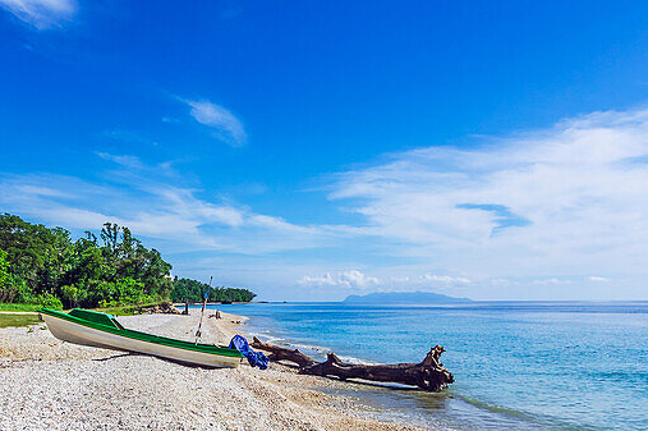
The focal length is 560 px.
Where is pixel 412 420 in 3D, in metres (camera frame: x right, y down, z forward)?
(2.44, 6.02, 16.39)

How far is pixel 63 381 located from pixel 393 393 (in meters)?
12.8

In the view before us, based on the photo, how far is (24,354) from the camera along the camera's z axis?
19.1 meters

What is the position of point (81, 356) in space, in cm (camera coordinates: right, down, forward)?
(-930, 534, 1950)

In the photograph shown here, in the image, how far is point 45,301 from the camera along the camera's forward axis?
61.2 m

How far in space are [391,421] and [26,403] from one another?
32.6 ft

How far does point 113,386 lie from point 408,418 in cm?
863

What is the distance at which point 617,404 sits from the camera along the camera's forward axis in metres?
21.4

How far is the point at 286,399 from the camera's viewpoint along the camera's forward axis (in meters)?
16.9

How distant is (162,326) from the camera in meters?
44.3

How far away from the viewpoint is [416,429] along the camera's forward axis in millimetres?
15025

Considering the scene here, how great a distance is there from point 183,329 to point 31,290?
95.6 ft

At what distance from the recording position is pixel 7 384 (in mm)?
12936

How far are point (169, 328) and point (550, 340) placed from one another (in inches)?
1346

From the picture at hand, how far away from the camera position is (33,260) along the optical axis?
68.2 meters

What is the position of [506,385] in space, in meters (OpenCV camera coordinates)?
(7.52, 7.45, 25.16)

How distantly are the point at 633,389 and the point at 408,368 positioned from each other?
9802 millimetres

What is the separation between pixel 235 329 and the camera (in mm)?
64600
